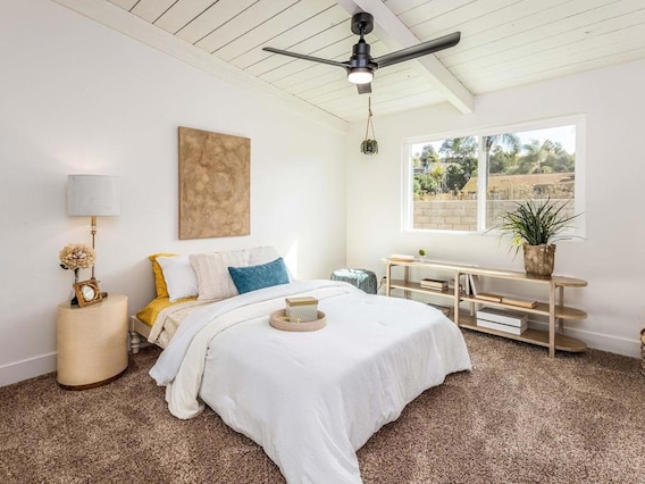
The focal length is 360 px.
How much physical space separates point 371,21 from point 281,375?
2.30m

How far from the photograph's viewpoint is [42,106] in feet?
8.29

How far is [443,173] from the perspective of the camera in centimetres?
432

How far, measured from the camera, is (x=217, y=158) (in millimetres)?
3555

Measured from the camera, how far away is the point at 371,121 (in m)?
4.78

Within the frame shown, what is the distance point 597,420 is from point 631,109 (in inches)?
99.3

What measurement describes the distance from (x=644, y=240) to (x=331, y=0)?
3144 millimetres

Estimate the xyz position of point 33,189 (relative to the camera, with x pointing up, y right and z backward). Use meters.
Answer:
(0.38, -2.06, -2.51)

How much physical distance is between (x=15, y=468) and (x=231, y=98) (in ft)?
10.8

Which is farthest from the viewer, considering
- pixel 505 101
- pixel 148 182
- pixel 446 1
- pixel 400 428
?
pixel 505 101

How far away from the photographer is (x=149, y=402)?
2277mm

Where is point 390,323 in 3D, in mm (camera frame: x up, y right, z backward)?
(-539, 445, -2405)

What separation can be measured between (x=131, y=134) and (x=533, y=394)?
3643 mm

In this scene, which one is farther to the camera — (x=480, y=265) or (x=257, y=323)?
(x=480, y=265)

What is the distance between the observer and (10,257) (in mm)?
2439

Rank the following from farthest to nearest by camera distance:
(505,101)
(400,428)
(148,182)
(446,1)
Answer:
1. (505,101)
2. (148,182)
3. (446,1)
4. (400,428)

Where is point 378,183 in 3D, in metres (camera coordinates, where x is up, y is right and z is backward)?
(0.77, 0.73, -4.77)

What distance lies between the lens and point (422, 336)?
2.37 m

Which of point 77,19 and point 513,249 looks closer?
point 77,19

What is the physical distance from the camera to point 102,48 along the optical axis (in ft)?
9.15

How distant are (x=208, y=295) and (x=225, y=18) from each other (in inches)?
86.8

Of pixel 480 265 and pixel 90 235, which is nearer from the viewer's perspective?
pixel 90 235

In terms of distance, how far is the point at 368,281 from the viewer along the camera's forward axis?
4252mm
